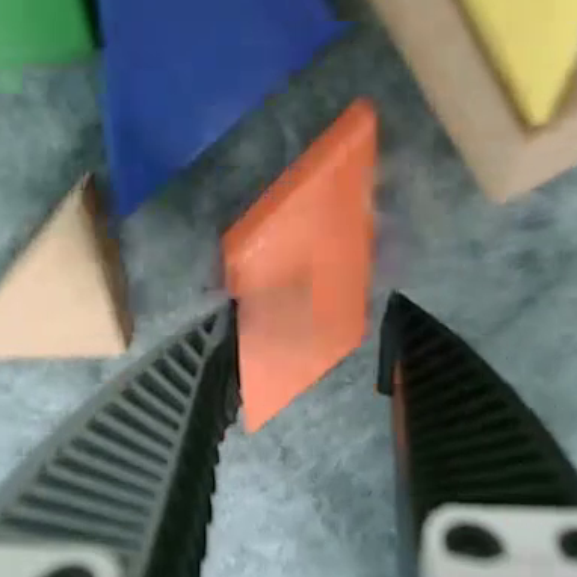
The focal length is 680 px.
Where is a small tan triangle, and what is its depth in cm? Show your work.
Position in the image: (58, 293)
Endpoints: (13, 260), (124, 348)
Size in the image = √((124 - 13)² + (348 - 260)²) = 142 px
Physical size ≈ 2.4 cm
Depth = focal length · physical size / size in the image = 680 · 2.4 / 142 = 11.5 cm
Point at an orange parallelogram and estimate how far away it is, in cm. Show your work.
Position in the image: (305, 239)
Endpoints: (220, 263), (371, 267)
Size in the image = √((371 - 220)² + (267 - 263)²) = 151 px
Physical size ≈ 2.8 cm
Depth = focal length · physical size / size in the image = 680 · 2.8 / 151 = 12.6 cm
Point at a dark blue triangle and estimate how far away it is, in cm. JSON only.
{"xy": [191, 29], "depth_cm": 9.3}
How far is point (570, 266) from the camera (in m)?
0.136
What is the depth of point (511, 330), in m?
0.144
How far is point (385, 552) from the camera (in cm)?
18.9
